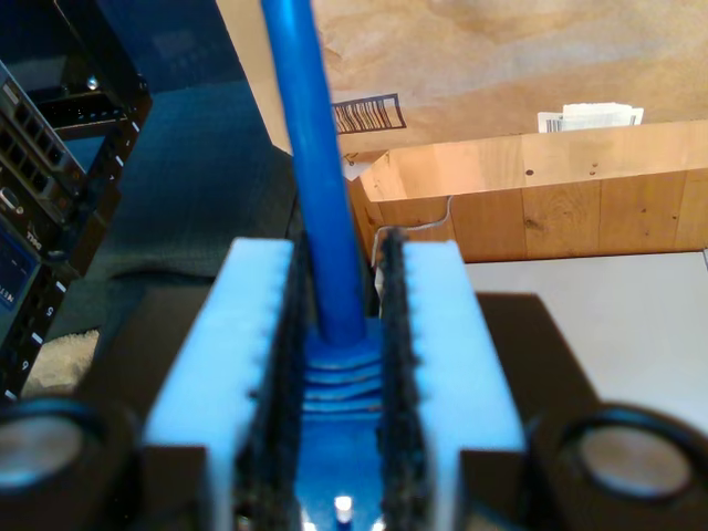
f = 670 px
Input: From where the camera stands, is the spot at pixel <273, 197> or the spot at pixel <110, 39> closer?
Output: The spot at pixel <110, 39>
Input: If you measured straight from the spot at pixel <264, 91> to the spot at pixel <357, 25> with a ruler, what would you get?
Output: Approximately 9.9 centimetres
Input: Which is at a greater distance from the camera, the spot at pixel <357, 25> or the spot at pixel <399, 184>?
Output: The spot at pixel <399, 184>
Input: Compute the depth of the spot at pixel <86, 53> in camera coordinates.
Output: Approximately 55.4 centimetres
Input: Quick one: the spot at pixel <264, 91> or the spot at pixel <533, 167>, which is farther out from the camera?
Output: The spot at pixel <533, 167>
